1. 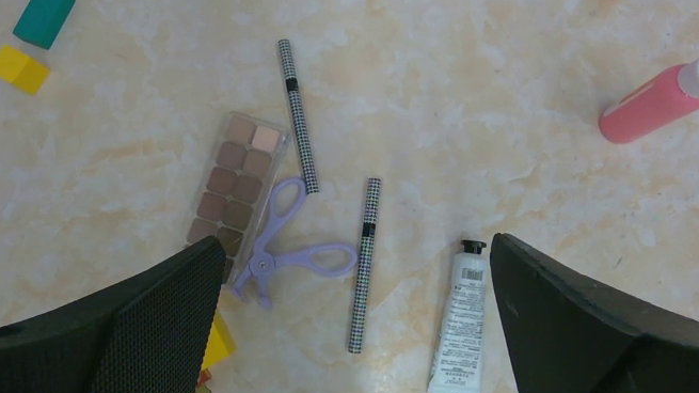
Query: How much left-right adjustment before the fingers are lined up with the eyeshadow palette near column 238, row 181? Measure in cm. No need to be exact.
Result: left: 9
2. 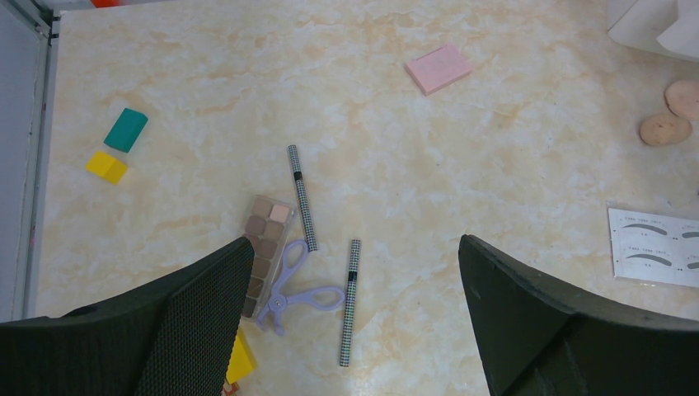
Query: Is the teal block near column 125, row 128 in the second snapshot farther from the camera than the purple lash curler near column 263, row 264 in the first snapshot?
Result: Yes
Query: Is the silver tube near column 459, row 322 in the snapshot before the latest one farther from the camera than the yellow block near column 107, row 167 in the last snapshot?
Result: No
